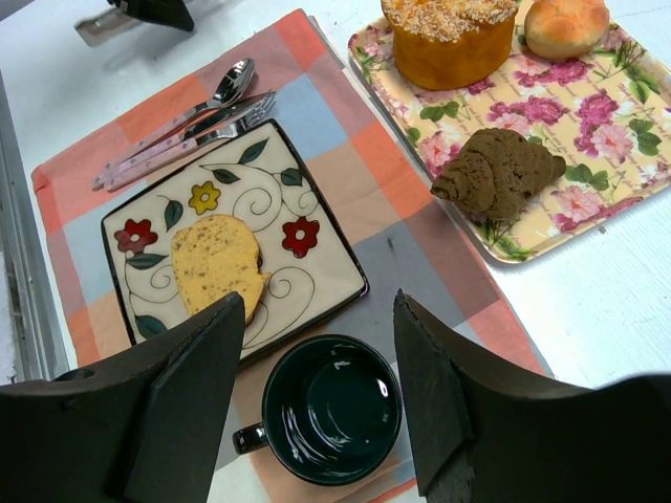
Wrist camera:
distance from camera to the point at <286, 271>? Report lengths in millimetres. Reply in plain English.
366 millimeters.
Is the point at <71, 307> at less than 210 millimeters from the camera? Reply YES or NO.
NO.
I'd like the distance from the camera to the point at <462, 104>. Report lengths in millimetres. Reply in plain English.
About 389 millimeters.
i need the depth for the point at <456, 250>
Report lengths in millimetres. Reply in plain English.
It's 344 millimeters away.
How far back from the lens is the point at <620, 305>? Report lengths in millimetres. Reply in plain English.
Roughly 309 millimeters from the viewpoint.
